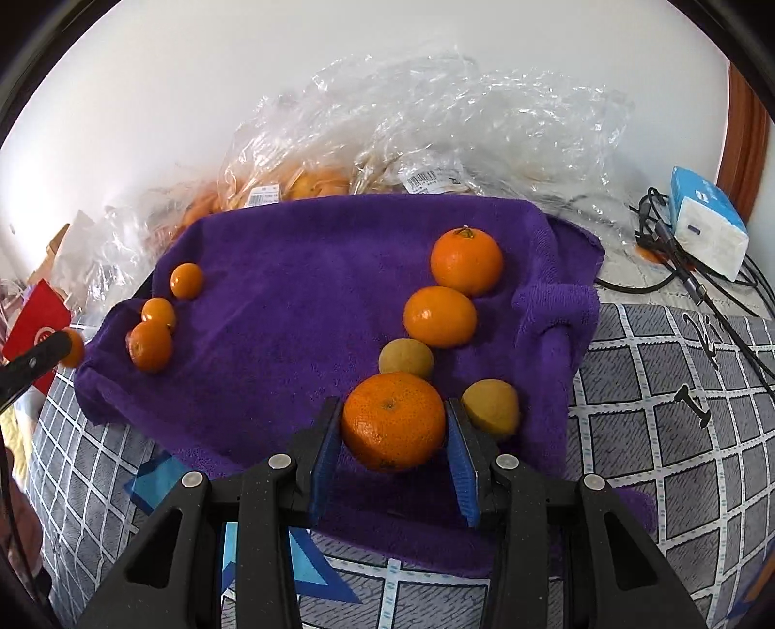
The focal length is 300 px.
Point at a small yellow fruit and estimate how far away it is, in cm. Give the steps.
Pixel: (402, 354)
Opposite edges: (380, 353), (433, 361)
Apparent span = √((433 − 380)² + (361 − 353)²) = 54 px
Actual span ≈ 2.4 cm
Distance from the camera = focal length × actual span / apparent span = 300 × 2.4 / 54 = 13.3 cm
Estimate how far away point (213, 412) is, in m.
0.15
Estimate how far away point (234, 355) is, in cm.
17.3
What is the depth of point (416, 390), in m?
0.11
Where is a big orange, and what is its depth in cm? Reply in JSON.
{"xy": [394, 422], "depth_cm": 9.9}
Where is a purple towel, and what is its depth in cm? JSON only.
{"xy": [308, 285], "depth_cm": 20.3}
